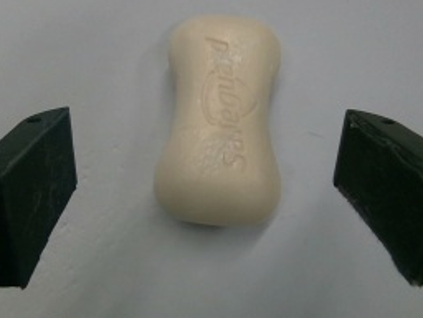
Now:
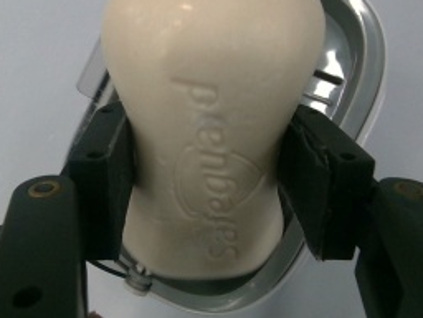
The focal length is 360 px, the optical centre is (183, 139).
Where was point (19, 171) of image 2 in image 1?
out of view
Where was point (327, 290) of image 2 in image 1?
out of view
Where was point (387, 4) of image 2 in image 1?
out of view
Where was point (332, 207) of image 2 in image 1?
on the gripper
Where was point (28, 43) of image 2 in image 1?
out of view
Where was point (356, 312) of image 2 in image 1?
out of view
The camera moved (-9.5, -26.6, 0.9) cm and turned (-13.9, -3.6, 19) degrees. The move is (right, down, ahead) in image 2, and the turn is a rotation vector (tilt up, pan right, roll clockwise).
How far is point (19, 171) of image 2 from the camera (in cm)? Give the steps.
In image 1: out of view, so can't triangulate
Depth ≈ 18.5 cm
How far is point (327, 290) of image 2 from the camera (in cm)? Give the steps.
In image 1: out of view, so can't triangulate
Depth ≈ 16.4 cm
